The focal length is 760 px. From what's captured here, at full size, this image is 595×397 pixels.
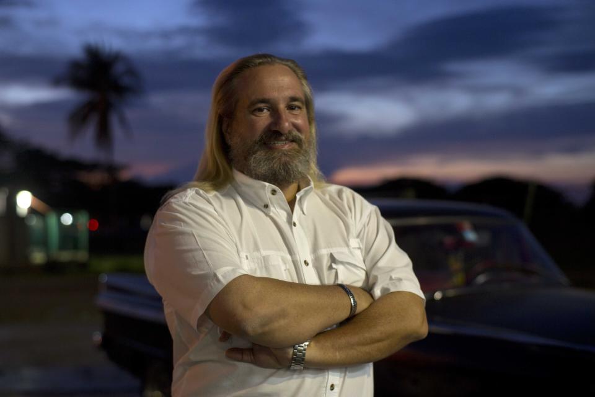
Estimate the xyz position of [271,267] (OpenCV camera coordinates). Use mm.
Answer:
(-86, 225, 2471)

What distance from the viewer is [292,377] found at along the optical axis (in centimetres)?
235

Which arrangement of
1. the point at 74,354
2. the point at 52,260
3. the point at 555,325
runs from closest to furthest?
1. the point at 555,325
2. the point at 74,354
3. the point at 52,260

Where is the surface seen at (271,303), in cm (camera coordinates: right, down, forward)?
(-8, 32, 231)

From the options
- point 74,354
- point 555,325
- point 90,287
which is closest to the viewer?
point 555,325

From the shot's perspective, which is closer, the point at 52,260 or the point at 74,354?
the point at 74,354

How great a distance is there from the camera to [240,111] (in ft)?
8.77

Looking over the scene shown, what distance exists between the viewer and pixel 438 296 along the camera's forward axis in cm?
388

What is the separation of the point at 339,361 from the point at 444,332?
3.96ft

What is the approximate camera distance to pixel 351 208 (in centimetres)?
275

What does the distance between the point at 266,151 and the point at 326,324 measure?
64 centimetres

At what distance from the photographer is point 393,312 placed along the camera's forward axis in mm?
2529

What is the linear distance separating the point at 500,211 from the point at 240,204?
249 cm

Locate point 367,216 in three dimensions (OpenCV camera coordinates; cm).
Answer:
(26, 6, 278)

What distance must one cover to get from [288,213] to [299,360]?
523 mm

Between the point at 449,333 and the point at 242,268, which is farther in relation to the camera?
the point at 449,333

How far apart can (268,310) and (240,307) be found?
0.27 ft

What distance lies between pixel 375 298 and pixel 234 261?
1.74 ft

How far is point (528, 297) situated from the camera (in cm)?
389

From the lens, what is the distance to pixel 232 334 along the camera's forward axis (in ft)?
7.66

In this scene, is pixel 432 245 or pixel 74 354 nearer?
pixel 432 245

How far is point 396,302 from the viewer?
8.43 ft

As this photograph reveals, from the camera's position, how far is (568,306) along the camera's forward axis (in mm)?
3688
